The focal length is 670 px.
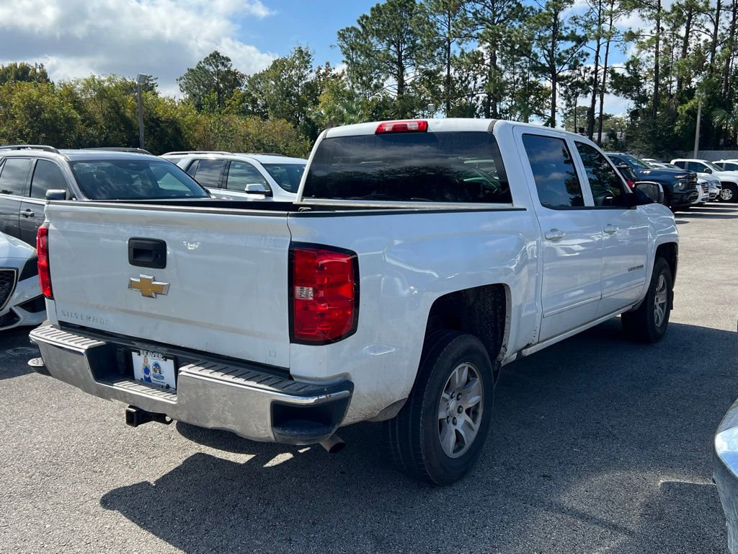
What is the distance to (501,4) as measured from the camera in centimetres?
4384

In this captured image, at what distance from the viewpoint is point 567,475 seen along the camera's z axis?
12.1ft

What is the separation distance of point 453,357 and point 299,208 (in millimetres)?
1966

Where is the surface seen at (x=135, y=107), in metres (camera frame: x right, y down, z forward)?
(-11.73, -8.51, 33.50)

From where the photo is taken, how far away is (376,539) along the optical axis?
307 cm

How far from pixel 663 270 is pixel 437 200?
10.2 ft

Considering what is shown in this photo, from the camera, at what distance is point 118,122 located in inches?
1307

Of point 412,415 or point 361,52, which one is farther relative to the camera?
point 361,52

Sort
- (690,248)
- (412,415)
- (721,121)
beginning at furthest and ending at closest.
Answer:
(721,121) → (690,248) → (412,415)

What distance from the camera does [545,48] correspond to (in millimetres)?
44000

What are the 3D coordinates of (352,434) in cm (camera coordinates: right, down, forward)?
(-11, 102, 431)

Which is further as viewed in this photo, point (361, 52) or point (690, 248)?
point (361, 52)

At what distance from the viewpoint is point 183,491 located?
353 centimetres

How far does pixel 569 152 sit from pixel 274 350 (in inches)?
124

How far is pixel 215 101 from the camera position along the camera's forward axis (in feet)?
229

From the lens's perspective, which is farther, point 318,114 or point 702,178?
point 318,114

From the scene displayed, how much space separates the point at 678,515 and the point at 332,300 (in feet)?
6.66

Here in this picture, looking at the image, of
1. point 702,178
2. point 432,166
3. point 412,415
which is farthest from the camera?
point 702,178

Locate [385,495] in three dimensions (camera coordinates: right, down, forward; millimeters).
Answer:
(85, 1143, 3504)

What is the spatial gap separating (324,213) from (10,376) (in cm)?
391

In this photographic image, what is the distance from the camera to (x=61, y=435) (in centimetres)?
423

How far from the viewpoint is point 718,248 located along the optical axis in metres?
13.5

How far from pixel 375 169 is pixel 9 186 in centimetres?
560
